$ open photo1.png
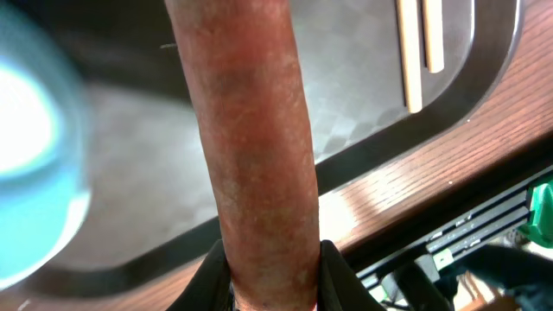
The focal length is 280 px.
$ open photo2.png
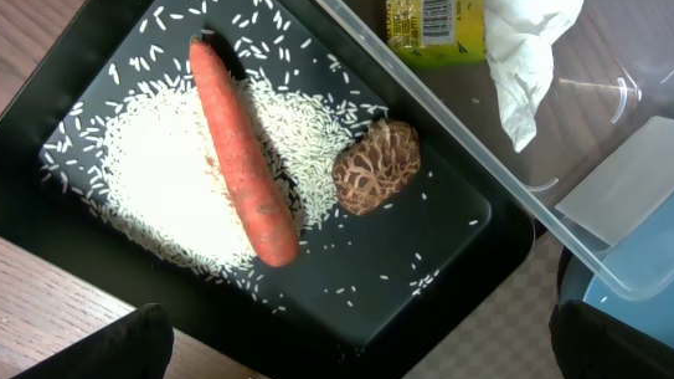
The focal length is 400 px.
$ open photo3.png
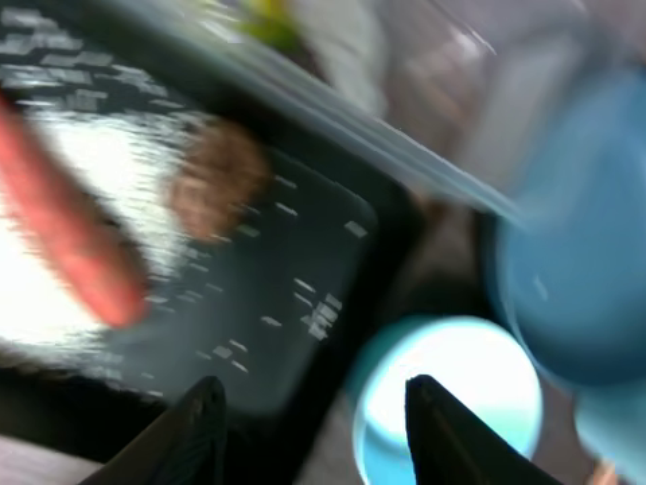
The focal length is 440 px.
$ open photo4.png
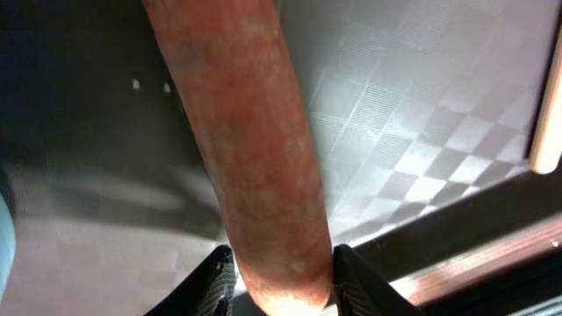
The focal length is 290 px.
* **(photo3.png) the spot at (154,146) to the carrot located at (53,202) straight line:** 6 cm
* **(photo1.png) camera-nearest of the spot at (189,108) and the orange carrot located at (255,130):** the orange carrot located at (255,130)
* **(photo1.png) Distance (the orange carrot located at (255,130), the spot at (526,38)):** 19 cm
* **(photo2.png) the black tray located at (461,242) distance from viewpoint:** 29 cm
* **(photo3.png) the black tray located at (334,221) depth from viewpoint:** 26 cm
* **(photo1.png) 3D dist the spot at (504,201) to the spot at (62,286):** 31 cm
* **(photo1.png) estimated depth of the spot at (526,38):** 16 cm
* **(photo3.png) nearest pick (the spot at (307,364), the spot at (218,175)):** the spot at (218,175)
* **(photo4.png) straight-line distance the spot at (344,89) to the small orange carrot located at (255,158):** 3 cm
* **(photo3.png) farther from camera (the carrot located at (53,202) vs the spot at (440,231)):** the spot at (440,231)
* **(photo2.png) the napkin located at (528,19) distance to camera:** 22 cm
